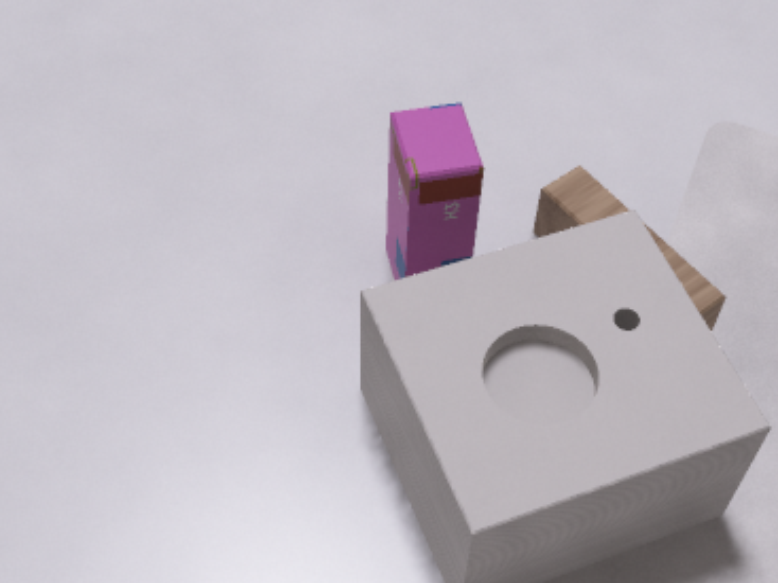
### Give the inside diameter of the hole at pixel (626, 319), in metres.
0.007 m

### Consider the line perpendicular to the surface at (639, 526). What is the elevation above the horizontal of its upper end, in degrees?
0 deg

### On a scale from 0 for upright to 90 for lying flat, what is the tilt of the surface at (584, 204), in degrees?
89 deg

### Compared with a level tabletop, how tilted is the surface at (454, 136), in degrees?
0 deg

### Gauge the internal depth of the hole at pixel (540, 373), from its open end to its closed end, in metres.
0.007 m

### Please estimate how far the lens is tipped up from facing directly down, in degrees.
36 deg

